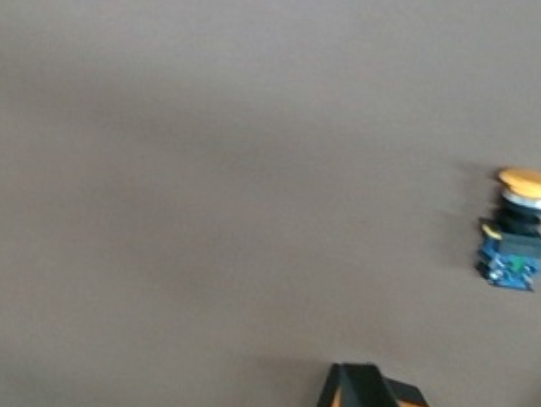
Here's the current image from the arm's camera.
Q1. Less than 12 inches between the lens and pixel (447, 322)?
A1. No.

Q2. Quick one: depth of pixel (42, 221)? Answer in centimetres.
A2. 52.7 centimetres.

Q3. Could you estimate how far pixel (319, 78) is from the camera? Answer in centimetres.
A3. 51.7 centimetres.

